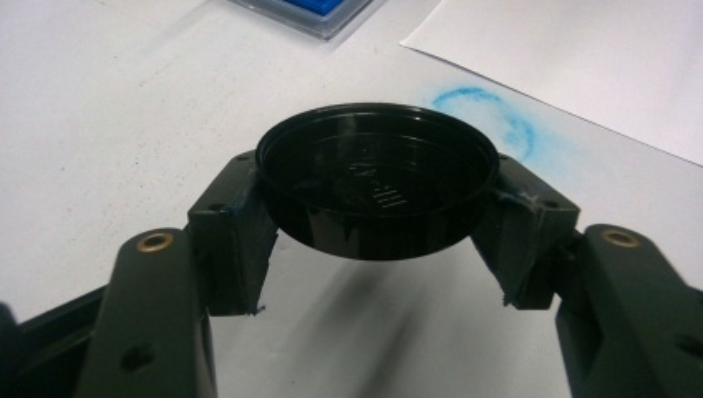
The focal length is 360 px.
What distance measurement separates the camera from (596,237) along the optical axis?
71mm

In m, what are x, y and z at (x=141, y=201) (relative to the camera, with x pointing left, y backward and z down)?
(0.088, -0.149, 0.001)

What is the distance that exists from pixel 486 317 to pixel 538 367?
0.020 m

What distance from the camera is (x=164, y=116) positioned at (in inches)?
6.80

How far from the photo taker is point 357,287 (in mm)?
126

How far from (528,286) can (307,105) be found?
0.414 ft

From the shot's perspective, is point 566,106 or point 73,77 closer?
point 566,106

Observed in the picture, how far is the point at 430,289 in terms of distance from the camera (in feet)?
0.408

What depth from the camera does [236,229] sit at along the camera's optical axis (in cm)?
7.4

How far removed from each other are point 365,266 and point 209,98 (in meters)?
0.115

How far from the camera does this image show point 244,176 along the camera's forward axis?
8.9 cm

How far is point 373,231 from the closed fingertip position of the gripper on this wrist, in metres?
0.036

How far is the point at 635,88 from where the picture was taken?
0.533ft

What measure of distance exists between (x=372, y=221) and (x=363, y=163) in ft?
0.128

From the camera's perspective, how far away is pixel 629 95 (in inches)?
6.34

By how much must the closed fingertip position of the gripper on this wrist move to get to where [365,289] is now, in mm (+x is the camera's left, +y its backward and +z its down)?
(0, -18, 36)

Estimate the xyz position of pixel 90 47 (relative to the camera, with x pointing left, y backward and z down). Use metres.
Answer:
(0.149, -0.204, -0.087)

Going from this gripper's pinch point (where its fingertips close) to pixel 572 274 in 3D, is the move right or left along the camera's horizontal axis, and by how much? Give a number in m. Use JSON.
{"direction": "right", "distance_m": 0.041}

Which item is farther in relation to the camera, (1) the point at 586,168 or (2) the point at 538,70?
(2) the point at 538,70

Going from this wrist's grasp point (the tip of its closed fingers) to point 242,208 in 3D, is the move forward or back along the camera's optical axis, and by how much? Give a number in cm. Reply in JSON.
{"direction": "back", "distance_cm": 3.0}

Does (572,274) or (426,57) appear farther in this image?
(426,57)

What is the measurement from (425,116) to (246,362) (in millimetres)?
96

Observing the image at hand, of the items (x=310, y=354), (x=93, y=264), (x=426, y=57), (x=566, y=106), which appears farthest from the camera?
(x=426, y=57)

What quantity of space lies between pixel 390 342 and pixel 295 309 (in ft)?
0.110

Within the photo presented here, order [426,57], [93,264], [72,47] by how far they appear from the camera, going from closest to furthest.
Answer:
[93,264] < [426,57] < [72,47]

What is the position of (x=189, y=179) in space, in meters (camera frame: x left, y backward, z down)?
(0.069, -0.153, -0.008)

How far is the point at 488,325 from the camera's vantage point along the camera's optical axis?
11.7 centimetres
